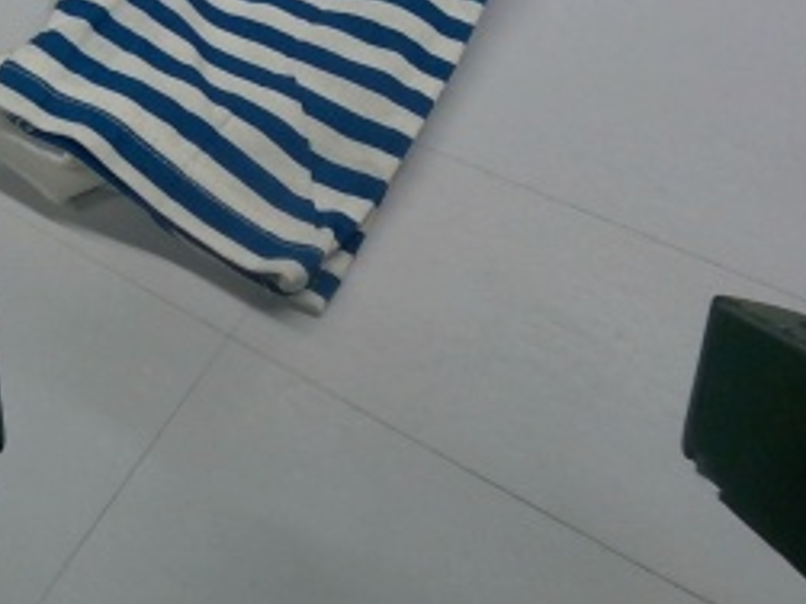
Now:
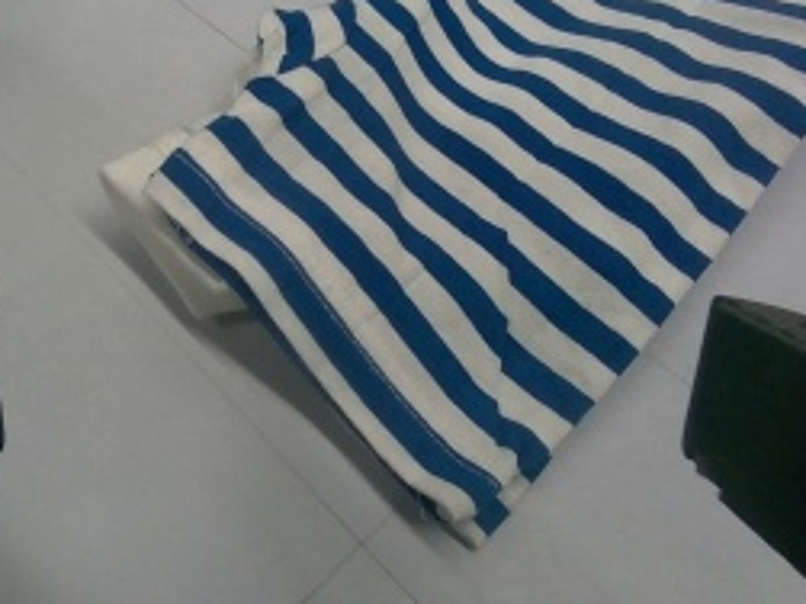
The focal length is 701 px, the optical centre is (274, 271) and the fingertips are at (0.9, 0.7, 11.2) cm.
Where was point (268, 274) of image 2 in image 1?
[102, 138]
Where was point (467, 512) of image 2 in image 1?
[299, 274]
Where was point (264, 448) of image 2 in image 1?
[135, 289]
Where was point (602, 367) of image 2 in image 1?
[387, 156]
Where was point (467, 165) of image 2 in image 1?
[254, 37]
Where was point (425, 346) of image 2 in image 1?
[245, 171]
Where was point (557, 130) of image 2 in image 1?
out of view
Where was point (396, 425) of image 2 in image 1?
[233, 232]
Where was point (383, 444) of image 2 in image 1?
[225, 248]
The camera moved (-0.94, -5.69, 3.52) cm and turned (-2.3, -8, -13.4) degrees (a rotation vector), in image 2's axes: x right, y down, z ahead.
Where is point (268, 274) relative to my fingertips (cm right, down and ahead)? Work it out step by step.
Same point in image 1: (102, 138)
Lens distortion: small
Without the rotation = (102, 138) rotated by (2.3, 8, 13.4) degrees = (239, 87)
Parallax in y = 87 - 274 = -187 px
Pixels from centre = 87 - 271 = -184 px
Depth = (focal length * move down - pixels from centre * move ahead) / parallax = (701 * (-5.69) - (-184) * 3.52) / (-187) = (-3988.69 - (-647.68)) / (-187) = -3341.01 / (-187) = 17.9 cm
Right of the camera = (x - centre x) * depth / focal length = (268 - 274) * 17.9 / 701 = -0.2 cm
Down from the camera = (y - centre y) * depth / focal length = (274 - 271) * 17.9 / 701 = 0.1 cm
From the fingertips = (right, down, depth) - fingertips = (-0.2, 0.1, 17.9) - (0.9, 0.7, 11.2) = (-1.1, -0.6, 6.7) cm
Between the fingers? no
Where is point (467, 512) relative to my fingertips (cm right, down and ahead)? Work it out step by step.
Same point in image 1: (299, 274)
Lens distortion: small
Without the rotation = (299, 274) rotated by (2.3, 8, 13.4) degrees = (399, 263)
Parallax in y = 263 - 512 = -249 px
Pixels from centre = 263 - 271 = -8 px
Depth = (focal length * move down - pixels from centre * move ahead) / parallax = (701 * (-5.69) - (-8) * 3.52) / (-249) = (-3988.69 - (-28.16)) / (-249) = -3960.53 / (-249) = 15.9 cm
Right of the camera = (x - centre x) * depth / focal length = (467 - 274) * 15.9 / 701 = 4.4 cm
Down from the camera = (y - centre y) * depth / focal length = (512 - 271) * 15.9 / 701 = 5.5 cm
From the fingertips = (right, down, depth) - fingertips = (4.4, 5.5, 15.9) - (0.9, 0.7, 11.2) = (3.5, 4.8, 4.7) cm
Between the fingers? no
